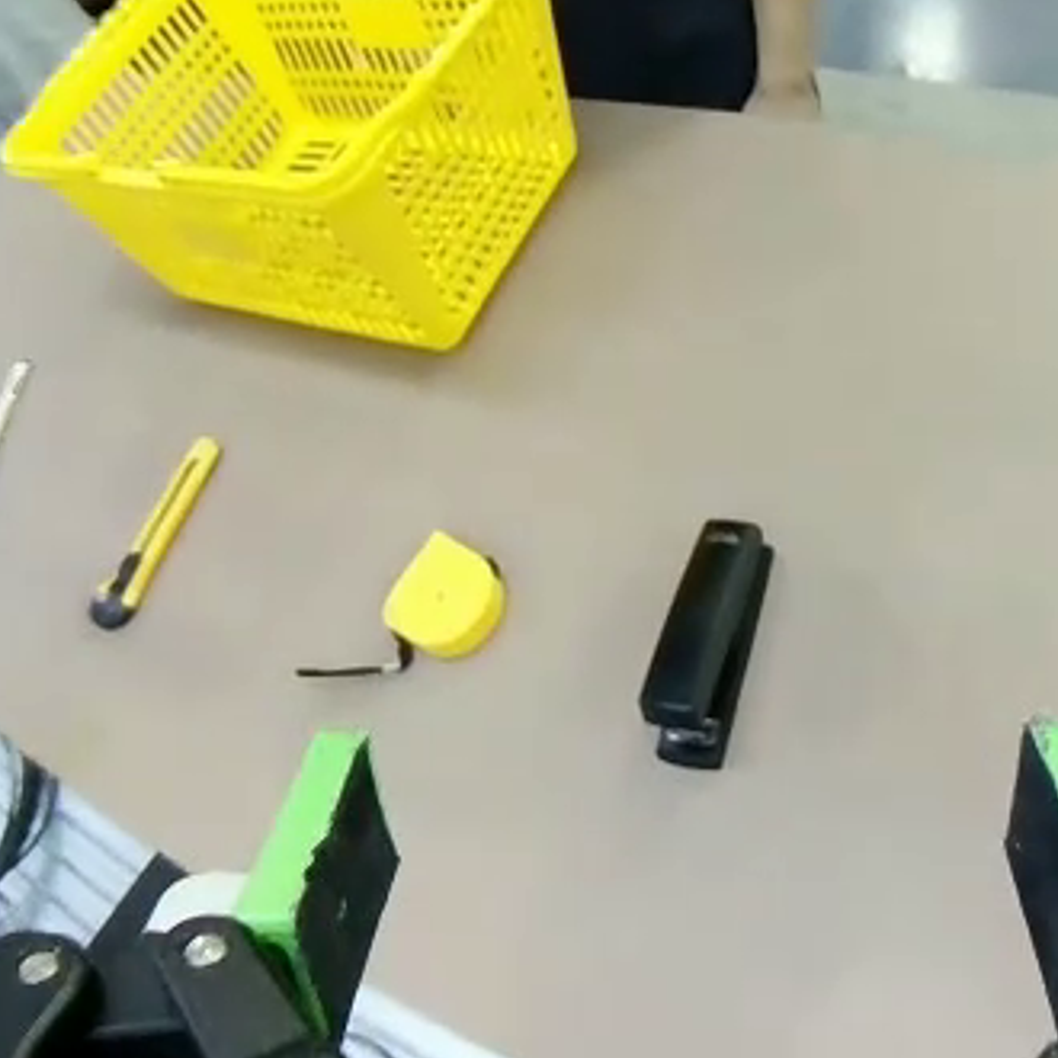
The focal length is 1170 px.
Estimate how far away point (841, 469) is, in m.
0.613
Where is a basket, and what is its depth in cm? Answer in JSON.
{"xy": [312, 126], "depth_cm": 90.6}
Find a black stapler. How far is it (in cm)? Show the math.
Position in the image: (710, 626)
Endpoints: (675, 761), (732, 521)
Size in the image = √((732 - 675)² + (761 - 521)²) = 247 px
Physical size ≈ 11.9 cm
Distance from the camera = focal length · physical size / size in the image = 1170 · 11.9 / 247 = 56.4 cm
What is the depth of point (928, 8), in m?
2.275
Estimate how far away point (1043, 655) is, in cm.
52.5
